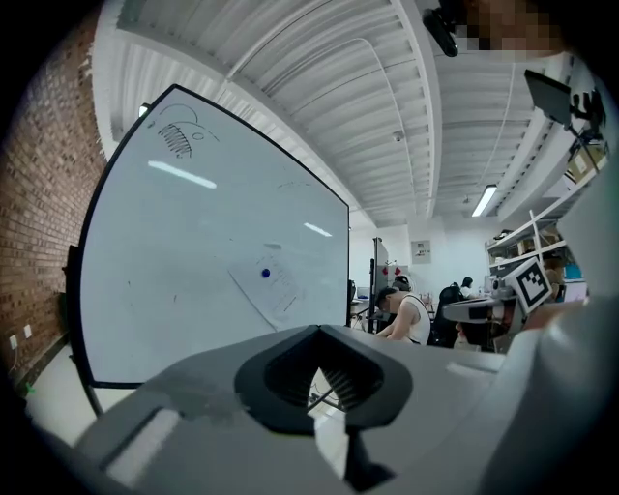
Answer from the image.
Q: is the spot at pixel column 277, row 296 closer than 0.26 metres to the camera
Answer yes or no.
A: No.
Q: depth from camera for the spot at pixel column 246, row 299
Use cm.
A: 44.1 centimetres.
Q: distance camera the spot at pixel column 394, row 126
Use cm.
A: 129.8 centimetres.
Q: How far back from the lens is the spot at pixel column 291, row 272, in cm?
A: 61.4 centimetres.
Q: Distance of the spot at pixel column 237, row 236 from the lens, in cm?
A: 44.3 centimetres.
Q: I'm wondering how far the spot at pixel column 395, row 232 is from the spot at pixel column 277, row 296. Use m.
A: 3.587 metres.
